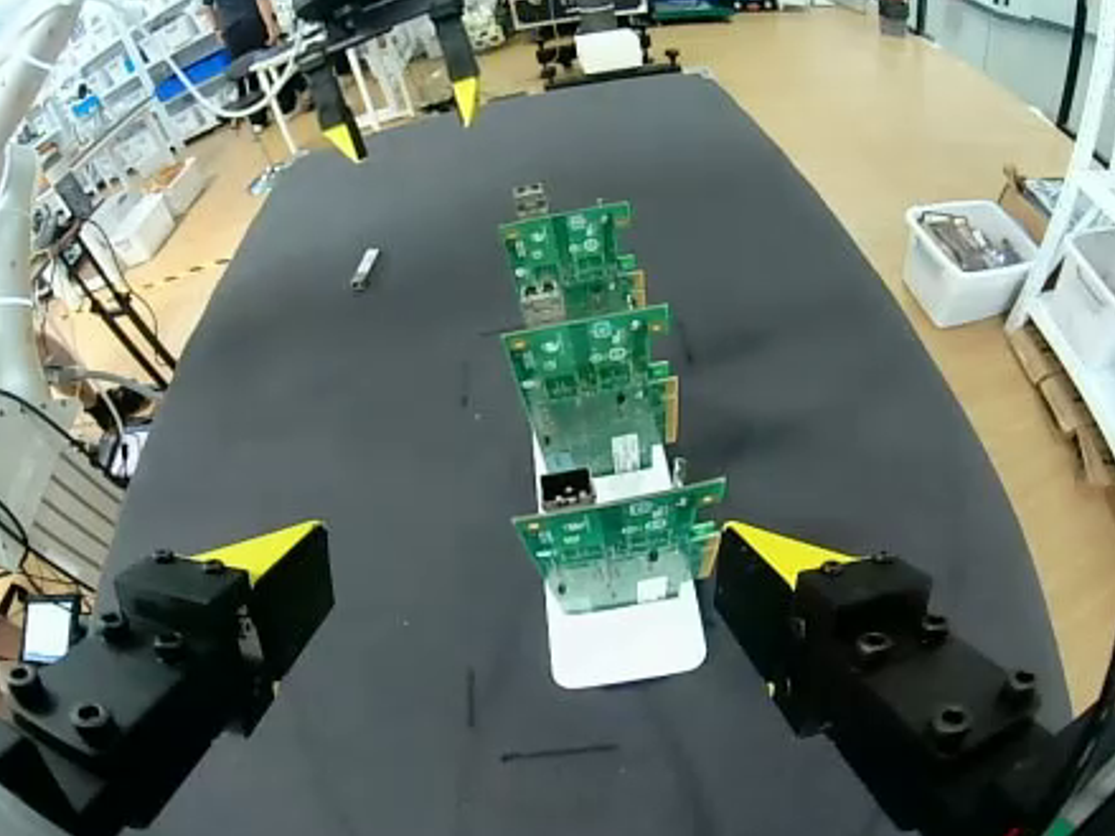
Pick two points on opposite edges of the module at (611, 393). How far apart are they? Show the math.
True size: about 6.7 cm
Edges: (526, 409), (676, 382)
Apparent size = sqrt((676 - 526)^2 + (409 - 382)^2) = 152 px
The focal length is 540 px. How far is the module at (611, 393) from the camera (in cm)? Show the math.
Depth = focal length * true size / apparent size = 540 * 6.7 / 152 = 23.8 cm
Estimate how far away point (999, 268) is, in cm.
107.3
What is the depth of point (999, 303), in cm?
113.3
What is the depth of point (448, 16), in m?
0.33
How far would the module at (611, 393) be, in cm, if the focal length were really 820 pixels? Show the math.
Depth = focal length * true size / apparent size = 820 * 6.7 / 152 = 36.1 cm
